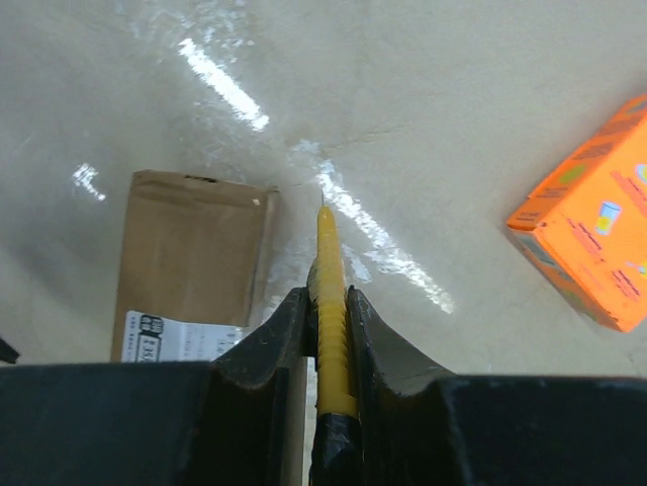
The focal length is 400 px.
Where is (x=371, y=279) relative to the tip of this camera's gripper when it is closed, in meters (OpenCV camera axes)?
(0.031, 0.005, 0.144)

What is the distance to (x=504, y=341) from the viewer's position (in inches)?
12.12

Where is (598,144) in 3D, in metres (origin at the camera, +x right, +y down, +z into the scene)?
(0.186, -0.073, 0.274)

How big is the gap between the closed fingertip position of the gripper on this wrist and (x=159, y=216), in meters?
0.109

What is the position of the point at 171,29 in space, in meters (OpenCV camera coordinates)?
(-0.107, -0.146, 0.263)

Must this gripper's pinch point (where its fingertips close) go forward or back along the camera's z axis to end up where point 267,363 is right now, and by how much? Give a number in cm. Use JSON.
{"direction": "back", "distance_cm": 7.0}

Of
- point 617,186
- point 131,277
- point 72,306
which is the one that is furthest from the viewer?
point 72,306

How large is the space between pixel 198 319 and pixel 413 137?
189 millimetres

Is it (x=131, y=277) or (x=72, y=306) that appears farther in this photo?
(x=72, y=306)

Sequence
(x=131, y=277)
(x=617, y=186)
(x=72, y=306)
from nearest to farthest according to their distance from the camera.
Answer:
(x=131, y=277)
(x=617, y=186)
(x=72, y=306)

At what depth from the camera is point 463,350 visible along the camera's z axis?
0.306 meters

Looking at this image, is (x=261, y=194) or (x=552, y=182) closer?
(x=261, y=194)

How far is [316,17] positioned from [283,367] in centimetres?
26.3

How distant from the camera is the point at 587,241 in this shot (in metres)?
0.256

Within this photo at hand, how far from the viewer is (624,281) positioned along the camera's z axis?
0.859ft

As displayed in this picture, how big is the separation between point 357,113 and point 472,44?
9.5 centimetres

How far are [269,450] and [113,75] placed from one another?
0.935ft

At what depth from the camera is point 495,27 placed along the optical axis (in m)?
0.278

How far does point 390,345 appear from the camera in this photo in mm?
91

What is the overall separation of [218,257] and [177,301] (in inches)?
1.25

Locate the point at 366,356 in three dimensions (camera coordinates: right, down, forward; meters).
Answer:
(0.007, 0.023, 0.084)

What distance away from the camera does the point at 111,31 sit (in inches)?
10.24

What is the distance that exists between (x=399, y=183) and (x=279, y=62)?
11.8 centimetres

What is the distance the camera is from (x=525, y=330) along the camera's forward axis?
308mm

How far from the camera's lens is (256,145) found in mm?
276

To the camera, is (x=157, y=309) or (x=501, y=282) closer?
(x=157, y=309)

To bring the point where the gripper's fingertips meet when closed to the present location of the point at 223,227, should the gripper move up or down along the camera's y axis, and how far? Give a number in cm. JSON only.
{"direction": "up", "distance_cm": 2.9}
